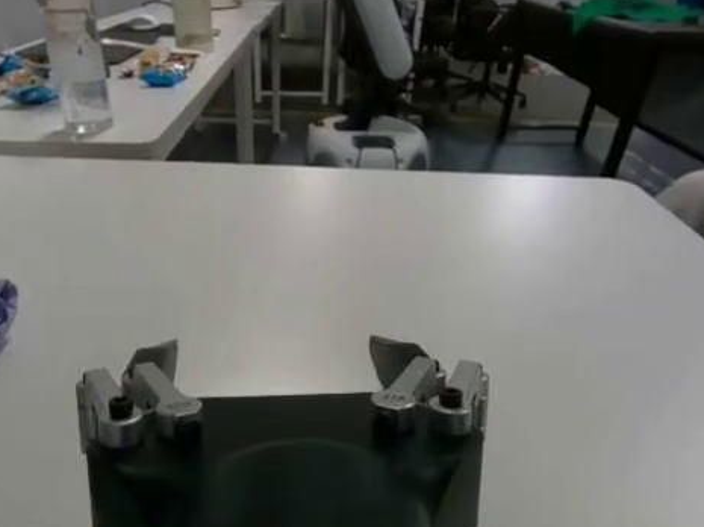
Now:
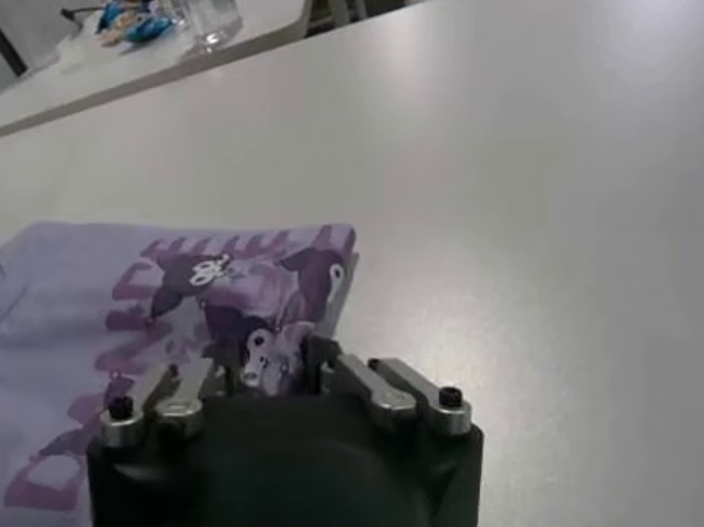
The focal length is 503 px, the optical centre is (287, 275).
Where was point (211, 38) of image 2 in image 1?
[80, 128]
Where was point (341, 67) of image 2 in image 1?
[156, 198]
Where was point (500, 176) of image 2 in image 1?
[199, 331]
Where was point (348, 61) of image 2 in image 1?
[164, 195]
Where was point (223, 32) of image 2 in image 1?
[94, 126]
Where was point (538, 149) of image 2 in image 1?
[235, 317]
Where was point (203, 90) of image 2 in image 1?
[44, 175]
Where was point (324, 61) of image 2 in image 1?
[148, 187]
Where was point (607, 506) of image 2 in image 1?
out of view
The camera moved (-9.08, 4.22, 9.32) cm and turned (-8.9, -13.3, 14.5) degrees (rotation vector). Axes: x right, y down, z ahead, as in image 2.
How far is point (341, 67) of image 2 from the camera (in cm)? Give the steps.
In image 1: (156, 198)
Lens distortion: small
Without the rotation = (156, 198) rotated by (8.9, 13.3, -14.5) degrees = (248, 141)
Disparity in x = 248 - 341 = -93 px
Pixels from centre = 248 - 287 = -39 px
Depth = (focal length × move right - pixels from centre × move ahead) / disparity = (503 × (-9.08) - (-39) × 9.32) / (-93) = (-4567.24 - (-363.48)) / (-93) = -4203.76 / (-93) = 45.2 cm
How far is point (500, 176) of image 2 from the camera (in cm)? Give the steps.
In image 1: (199, 331)
Lens distortion: small
Without the rotation = (199, 331) rotated by (8.9, 13.3, -14.5) degrees = (323, 258)
Disparity in x = 323 - 500 = -177 px
Pixels from centre = 323 - 287 = 36 px
Depth = (focal length × move right - pixels from centre × move ahead) / disparity = (503 × (-9.08) - 36 × 9.32) / (-177) = (-4567.24 - 335.52) / (-177) = -4902.76 / (-177) = 27.7 cm
